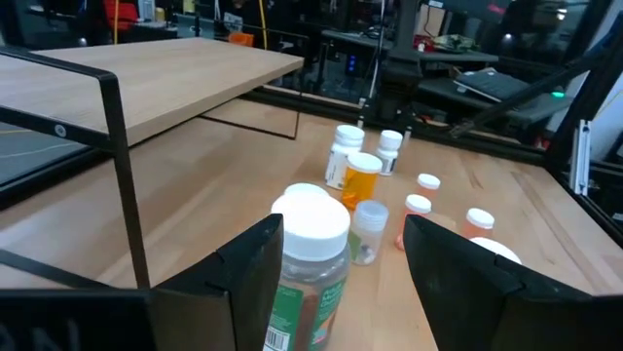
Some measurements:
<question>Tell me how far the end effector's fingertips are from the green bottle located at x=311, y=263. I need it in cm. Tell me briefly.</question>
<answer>8.1 centimetres away.</answer>
